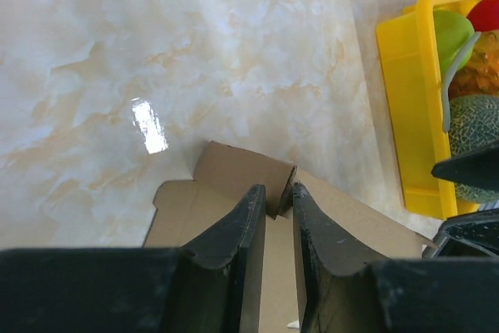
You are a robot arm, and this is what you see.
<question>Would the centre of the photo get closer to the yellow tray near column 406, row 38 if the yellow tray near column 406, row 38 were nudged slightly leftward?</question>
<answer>yes</answer>
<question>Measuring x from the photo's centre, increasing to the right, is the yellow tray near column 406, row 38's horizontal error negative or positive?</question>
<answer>positive</answer>
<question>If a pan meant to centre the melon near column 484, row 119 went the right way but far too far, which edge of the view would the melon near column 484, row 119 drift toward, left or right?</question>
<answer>left</answer>
